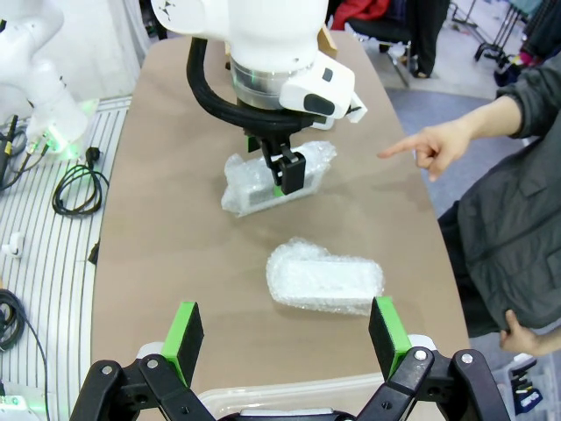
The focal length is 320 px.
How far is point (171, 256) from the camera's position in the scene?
484 mm

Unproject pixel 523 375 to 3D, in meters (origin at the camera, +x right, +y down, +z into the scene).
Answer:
(1.192, 0.782, 1.082)

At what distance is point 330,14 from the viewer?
195.9 cm

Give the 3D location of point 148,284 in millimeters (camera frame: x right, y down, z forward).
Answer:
(-205, 107, 460)

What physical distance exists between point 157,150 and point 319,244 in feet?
1.18

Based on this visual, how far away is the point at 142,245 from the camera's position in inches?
19.35

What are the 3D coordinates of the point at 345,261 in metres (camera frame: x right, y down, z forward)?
(0.085, 0.059, 0.404)

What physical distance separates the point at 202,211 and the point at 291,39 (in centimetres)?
35.0

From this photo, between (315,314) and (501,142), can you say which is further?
(501,142)

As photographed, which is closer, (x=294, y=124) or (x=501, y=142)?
(x=294, y=124)

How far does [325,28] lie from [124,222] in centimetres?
61.8

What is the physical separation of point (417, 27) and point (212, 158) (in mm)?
2141

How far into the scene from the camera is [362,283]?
39.2 centimetres

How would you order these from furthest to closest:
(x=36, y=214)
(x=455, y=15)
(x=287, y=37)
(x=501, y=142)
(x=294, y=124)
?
(x=455, y=15), (x=501, y=142), (x=36, y=214), (x=294, y=124), (x=287, y=37)

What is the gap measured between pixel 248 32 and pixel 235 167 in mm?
260

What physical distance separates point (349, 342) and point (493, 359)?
4.517ft

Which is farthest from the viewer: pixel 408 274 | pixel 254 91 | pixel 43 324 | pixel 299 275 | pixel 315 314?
pixel 43 324

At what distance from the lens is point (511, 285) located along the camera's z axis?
486 millimetres

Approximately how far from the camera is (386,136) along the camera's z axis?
0.62m

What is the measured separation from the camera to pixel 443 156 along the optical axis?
45.7 centimetres

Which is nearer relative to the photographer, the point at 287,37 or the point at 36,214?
the point at 287,37

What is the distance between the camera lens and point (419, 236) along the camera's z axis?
1.695 ft

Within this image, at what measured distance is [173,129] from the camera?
24.08 inches
